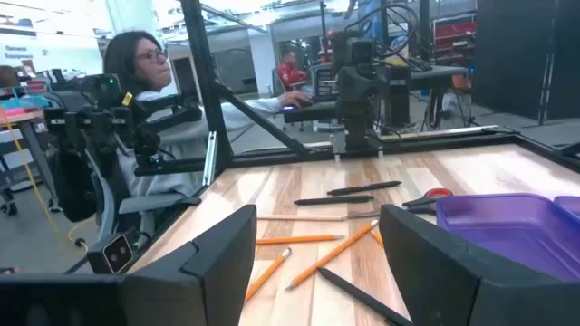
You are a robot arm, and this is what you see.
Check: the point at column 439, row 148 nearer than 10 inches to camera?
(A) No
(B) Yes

A

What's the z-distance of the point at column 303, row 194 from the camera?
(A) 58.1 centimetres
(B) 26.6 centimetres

A

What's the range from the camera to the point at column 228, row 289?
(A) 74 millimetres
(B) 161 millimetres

A

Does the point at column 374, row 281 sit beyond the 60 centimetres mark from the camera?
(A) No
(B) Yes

A

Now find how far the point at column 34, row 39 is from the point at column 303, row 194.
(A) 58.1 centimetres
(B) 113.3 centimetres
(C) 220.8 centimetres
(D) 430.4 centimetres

D

